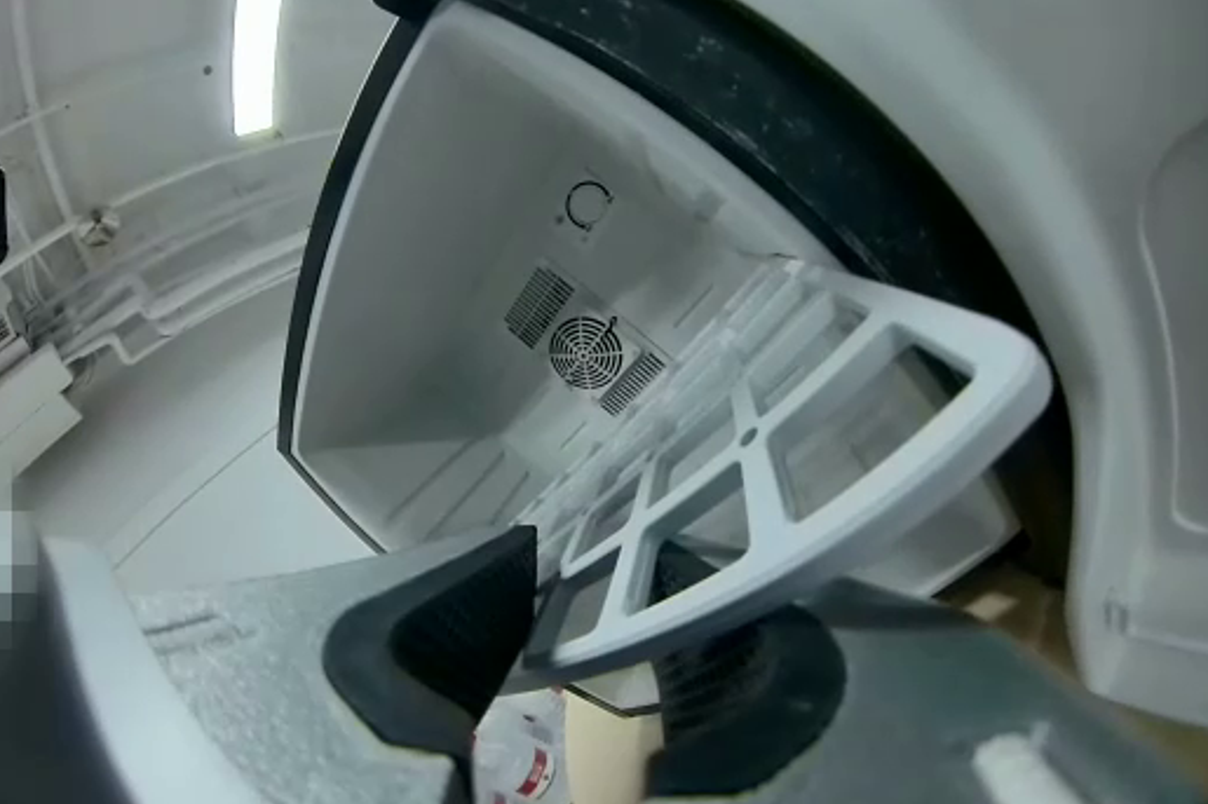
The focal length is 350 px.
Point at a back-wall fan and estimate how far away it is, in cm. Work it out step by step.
Position in the image: (589, 343)
Edge pixels: (587, 315), (587, 390)
Apparent size = 390 − 315 = 75 px
Real size ≈ 8.3 cm
Distance from the camera = focal length × real size ÷ apparent size = 350 × 8.3 ÷ 75 = 38.7 cm
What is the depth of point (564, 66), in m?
0.118
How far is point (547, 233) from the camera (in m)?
0.353
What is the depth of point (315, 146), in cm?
198.9
